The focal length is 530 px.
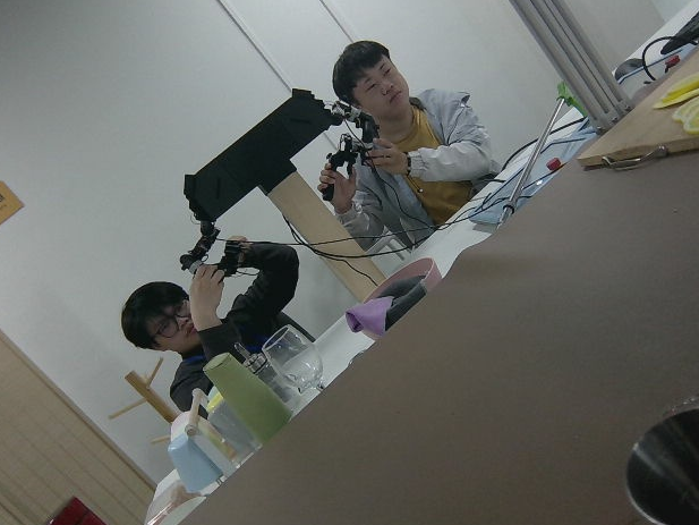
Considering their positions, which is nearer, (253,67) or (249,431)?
(249,431)

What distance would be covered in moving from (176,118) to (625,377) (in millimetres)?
2471

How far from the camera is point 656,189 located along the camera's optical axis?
0.585 meters

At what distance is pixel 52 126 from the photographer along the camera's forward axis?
2.376m

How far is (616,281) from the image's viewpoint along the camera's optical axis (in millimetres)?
492

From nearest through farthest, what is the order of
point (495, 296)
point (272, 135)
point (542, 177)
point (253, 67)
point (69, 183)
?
point (495, 296)
point (542, 177)
point (272, 135)
point (69, 183)
point (253, 67)

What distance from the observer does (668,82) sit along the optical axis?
0.802 meters

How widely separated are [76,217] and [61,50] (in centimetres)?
75.4

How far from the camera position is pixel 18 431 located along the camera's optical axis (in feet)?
5.921

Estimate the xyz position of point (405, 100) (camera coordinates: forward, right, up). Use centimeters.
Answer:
(166.1, 17.5, 51.1)

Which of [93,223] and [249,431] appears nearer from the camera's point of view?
[249,431]

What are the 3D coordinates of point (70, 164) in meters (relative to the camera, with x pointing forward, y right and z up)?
(2.392, -1.259, 0.440)

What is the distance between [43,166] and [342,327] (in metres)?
1.767

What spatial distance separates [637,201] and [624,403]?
0.315 metres

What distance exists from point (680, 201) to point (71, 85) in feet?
8.400

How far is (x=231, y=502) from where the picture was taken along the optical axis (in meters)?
0.690

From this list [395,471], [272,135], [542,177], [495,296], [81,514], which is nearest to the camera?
[395,471]

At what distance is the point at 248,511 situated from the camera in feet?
2.079

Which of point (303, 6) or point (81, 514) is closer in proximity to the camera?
point (81, 514)

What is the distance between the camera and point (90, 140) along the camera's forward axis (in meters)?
2.412

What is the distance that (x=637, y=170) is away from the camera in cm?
65.9

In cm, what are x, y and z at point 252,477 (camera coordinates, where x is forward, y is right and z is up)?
(70.8, -13.1, -28.9)

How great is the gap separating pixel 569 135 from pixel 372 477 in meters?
1.125
